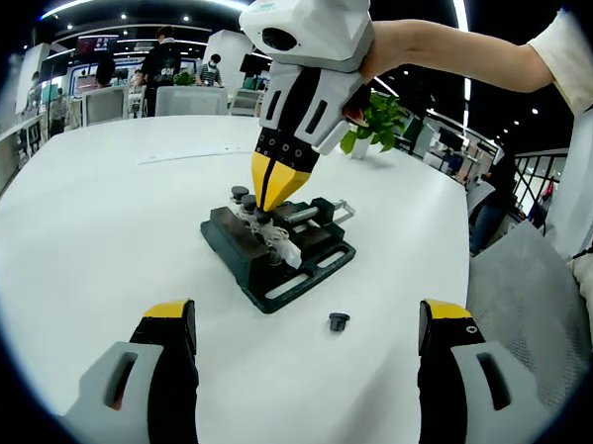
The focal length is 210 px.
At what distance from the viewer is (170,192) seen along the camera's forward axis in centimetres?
29.0

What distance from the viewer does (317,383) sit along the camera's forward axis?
0.408ft

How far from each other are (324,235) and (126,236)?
0.806ft

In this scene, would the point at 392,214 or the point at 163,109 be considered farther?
the point at 163,109

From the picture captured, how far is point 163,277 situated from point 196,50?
20.708 feet

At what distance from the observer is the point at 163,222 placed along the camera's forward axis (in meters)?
0.231

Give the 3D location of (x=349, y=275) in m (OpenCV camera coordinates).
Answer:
(0.063, 0.064, 0.238)

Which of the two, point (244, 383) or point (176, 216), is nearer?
point (244, 383)

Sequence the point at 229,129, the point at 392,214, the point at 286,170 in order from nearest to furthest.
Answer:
the point at 286,170, the point at 392,214, the point at 229,129

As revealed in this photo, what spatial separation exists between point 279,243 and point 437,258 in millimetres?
301

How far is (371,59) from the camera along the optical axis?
0.110 meters

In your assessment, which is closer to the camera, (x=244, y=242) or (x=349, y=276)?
(x=244, y=242)

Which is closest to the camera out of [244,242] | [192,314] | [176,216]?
[192,314]

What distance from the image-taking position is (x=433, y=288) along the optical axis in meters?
0.243

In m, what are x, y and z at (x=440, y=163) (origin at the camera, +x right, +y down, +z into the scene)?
(3.132, -1.250, 3.639)

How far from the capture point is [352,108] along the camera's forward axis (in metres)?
0.136

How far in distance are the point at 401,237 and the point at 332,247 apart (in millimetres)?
166

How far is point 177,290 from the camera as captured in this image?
16.3 centimetres

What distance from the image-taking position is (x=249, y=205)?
0.653 feet

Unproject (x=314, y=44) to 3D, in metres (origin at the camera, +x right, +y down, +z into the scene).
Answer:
(0.010, -0.104, 0.090)

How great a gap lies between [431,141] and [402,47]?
5.282 metres

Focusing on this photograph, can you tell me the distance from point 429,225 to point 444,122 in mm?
6025

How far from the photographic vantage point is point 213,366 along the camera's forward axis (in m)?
0.118
